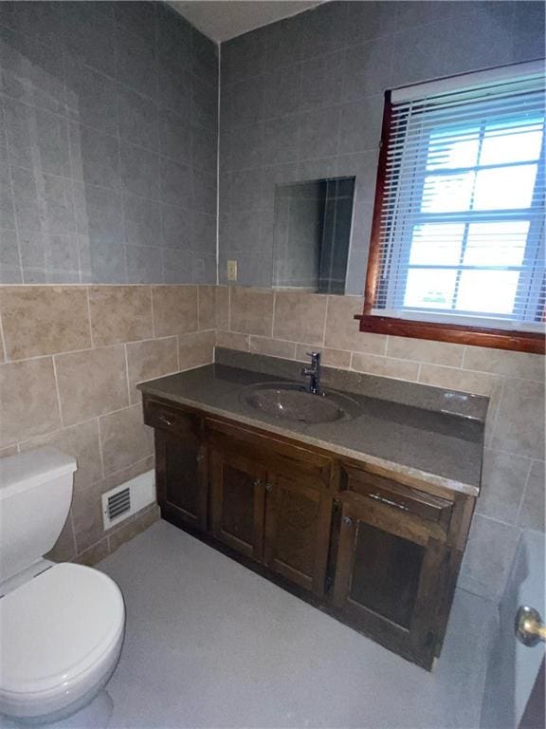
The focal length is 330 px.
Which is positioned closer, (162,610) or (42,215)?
(42,215)

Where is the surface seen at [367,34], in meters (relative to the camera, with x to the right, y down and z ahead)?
(0.39, -1.37, 1.38)

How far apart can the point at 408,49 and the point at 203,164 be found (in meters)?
1.03

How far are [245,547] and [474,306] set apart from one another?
1463 millimetres

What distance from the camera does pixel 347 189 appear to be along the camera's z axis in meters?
1.55

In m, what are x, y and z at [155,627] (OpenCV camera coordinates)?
(-0.48, 1.08, 1.37)

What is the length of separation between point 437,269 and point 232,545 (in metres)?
1.56

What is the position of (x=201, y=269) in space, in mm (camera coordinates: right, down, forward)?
(-403, -537, 1878)

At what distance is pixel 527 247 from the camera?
1.24 meters

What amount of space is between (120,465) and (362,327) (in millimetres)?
1362

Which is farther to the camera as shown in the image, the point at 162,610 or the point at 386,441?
the point at 162,610

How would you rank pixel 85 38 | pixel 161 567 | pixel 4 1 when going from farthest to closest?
pixel 161 567, pixel 85 38, pixel 4 1

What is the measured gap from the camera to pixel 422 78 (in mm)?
1313

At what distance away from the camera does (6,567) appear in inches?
44.3

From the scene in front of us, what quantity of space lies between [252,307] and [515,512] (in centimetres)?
156

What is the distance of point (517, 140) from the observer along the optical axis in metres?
1.21

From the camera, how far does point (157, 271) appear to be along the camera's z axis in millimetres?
1653

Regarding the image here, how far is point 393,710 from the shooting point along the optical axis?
1.13m

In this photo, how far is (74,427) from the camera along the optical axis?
1.43m

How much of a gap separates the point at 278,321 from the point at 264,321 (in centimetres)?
9

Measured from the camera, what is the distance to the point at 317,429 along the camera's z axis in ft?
4.13

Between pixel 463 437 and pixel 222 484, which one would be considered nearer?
pixel 463 437

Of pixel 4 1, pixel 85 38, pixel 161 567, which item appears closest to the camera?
pixel 4 1
